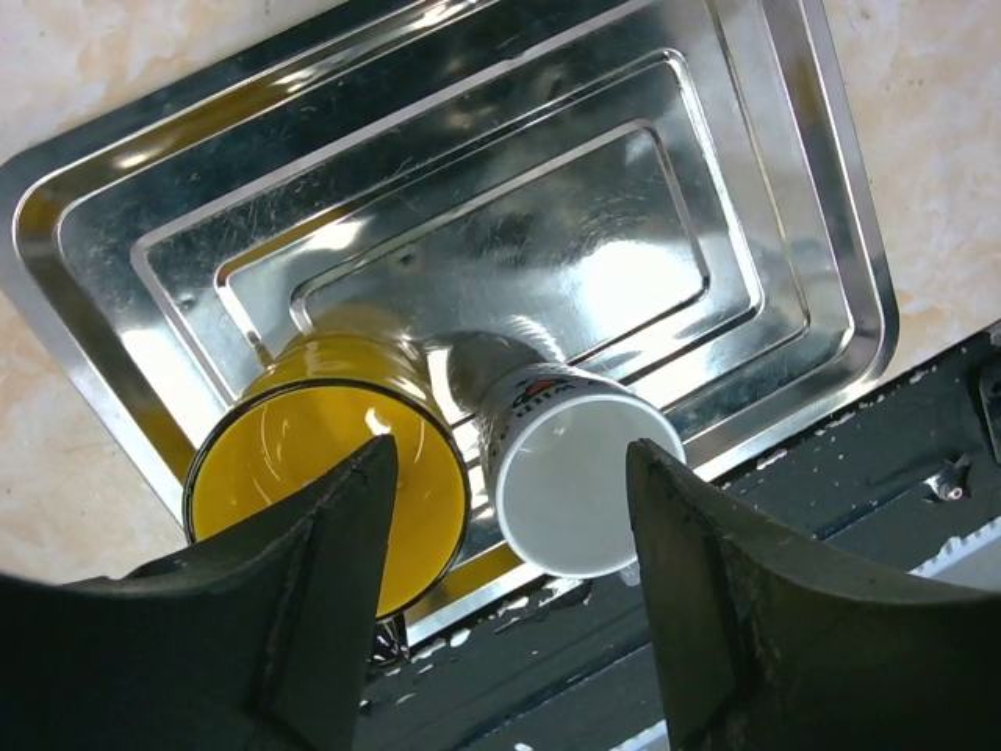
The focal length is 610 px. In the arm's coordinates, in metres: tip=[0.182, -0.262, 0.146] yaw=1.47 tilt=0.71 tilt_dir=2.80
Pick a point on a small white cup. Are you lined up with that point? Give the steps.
Small white cup: pixel (571, 485)
Going straight down, the gripper lands at: (457, 366)
Offset right in the picture: about 0.031 m
Offset up in the picture: about -0.031 m
Picture right, in the arm's axes = (cos(yaw), sin(yaw)) = (cos(1.47), sin(1.47)) = (0.101, 0.995)
Picture up, in the arm's axes = (-sin(yaw), cos(yaw)) = (-0.995, 0.101)
Move = offset right * picture right + offset up * picture up = 0.031 * (0.101, 0.995) + (-0.031) * (-0.995, 0.101) = (0.034, 0.028) m
New position = tip + move = (0.182, -0.262) + (0.034, 0.028) = (0.216, -0.234) m
Distance to move = sqrt(0.034^2 + 0.028^2) = 0.044 m
Lined up (within 0.02 m)? 0.044 >= 0.02, so no
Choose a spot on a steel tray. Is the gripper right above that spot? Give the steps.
Steel tray: pixel (782, 235)
Going straight down, the gripper lands at: (457, 366)
Offset right in the picture: about 0.159 m
Offset up in the picture: about 0.058 m
Picture right, in the arm's axes = (cos(yaw), sin(yaw)) = (cos(1.47), sin(1.47)) = (0.101, 0.995)
Picture up, in the arm's axes = (-sin(yaw), cos(yaw)) = (-0.995, 0.101)
Move = offset right * picture right + offset up * picture up = 0.159 * (0.101, 0.995) + 0.058 * (-0.995, 0.101) = (-0.042, 0.164) m
New position = tip + move = (0.182, -0.262) + (-0.042, 0.164) = (0.140, -0.098) m
Distance to move = sqrt((-0.042)^2 + 0.164^2) = 0.169 m
Lined up (within 0.02 m)? 0.169 >= 0.02, so no
